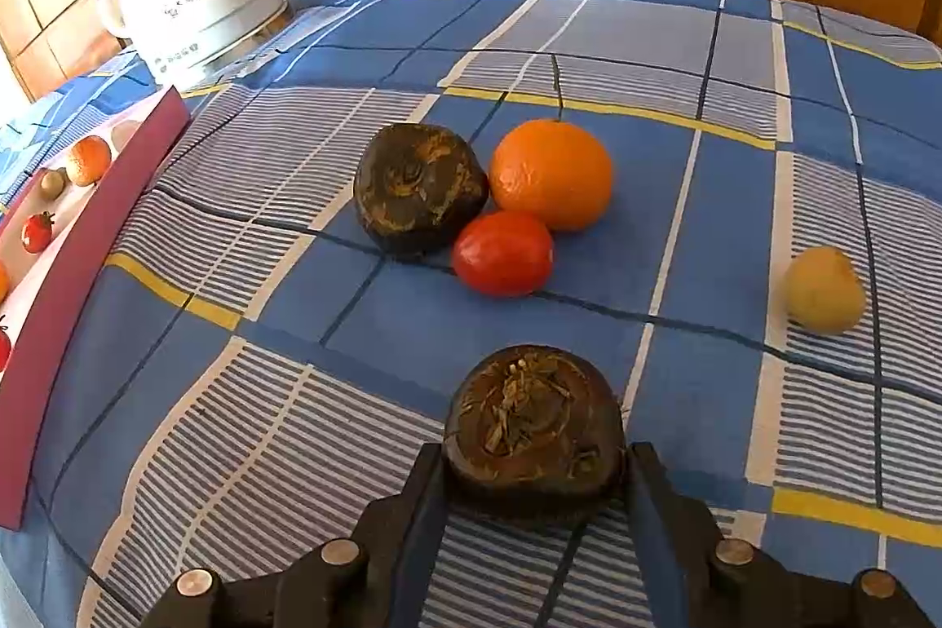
Viewing this image upside down (turned, not mirrored), which side of the red tomato @ (502, 255) is the small yellow fruit @ (824, 288) on, right or left?
left
After rotating the photo 90 degrees clockwise, is the small yellow fruit @ (824, 288) higher or lower than the dark brown fruit @ (421, 181)?
lower
